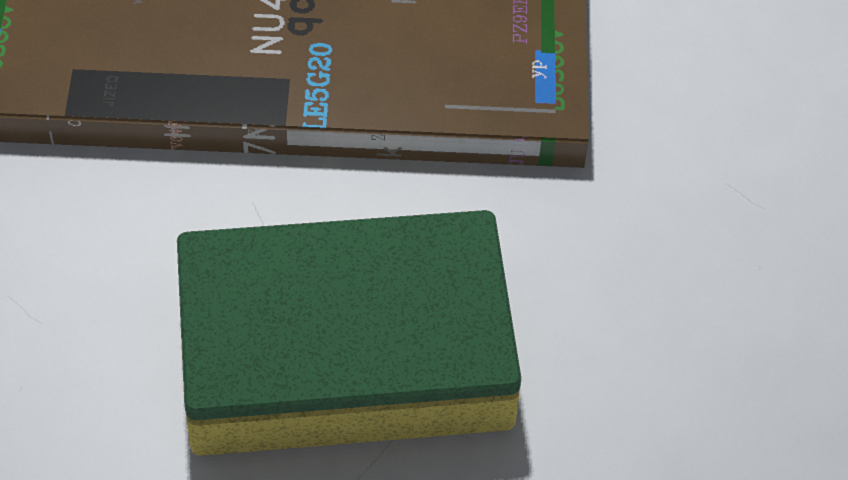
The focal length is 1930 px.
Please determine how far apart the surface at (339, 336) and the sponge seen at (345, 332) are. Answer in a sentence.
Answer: I get 0.002 metres.
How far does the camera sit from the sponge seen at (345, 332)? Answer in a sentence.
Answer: I'd say 0.551 metres.
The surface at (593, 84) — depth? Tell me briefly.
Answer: Maybe 0.641 metres.
